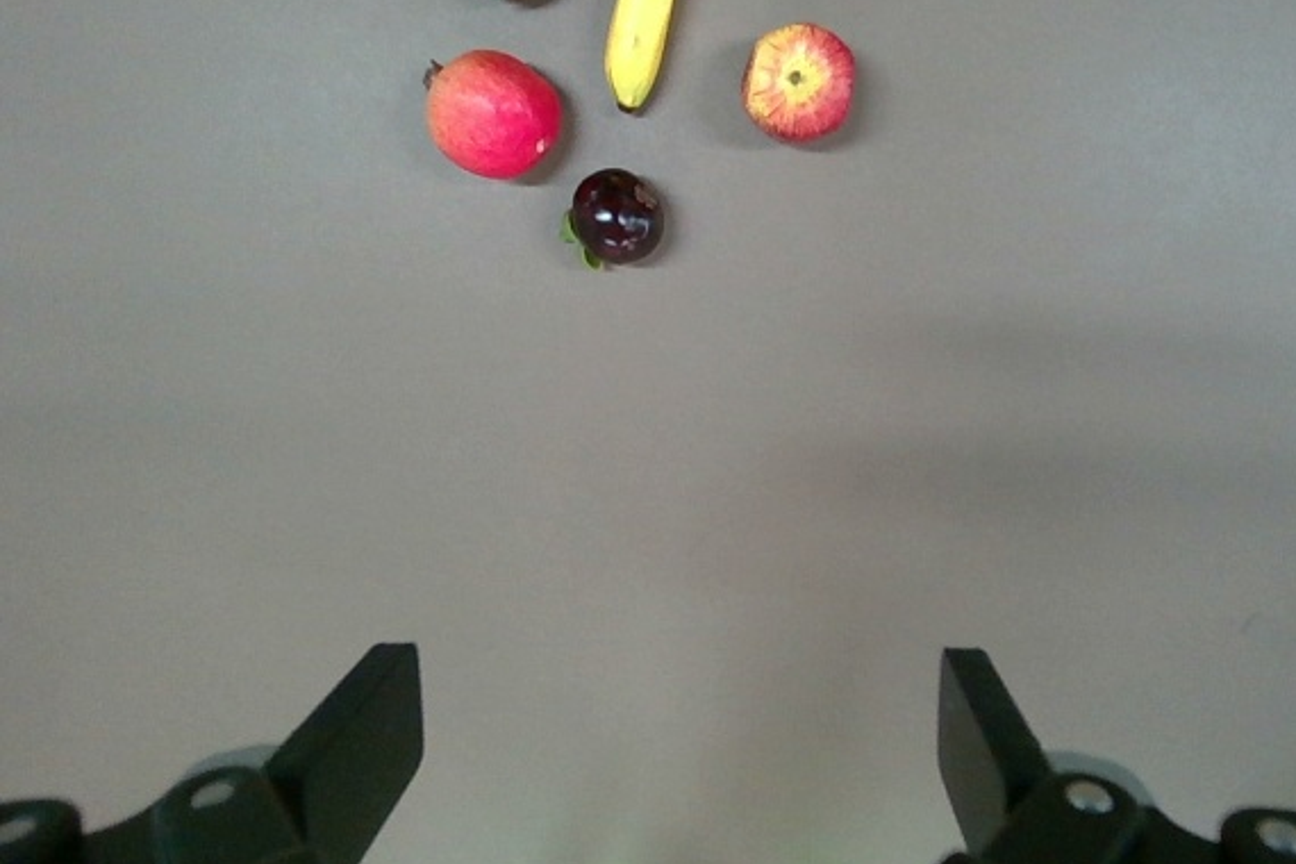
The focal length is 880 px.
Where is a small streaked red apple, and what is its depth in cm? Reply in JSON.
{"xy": [801, 67], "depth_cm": 51.9}
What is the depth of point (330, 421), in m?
0.63
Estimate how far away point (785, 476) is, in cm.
62.9
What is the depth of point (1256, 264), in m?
0.59
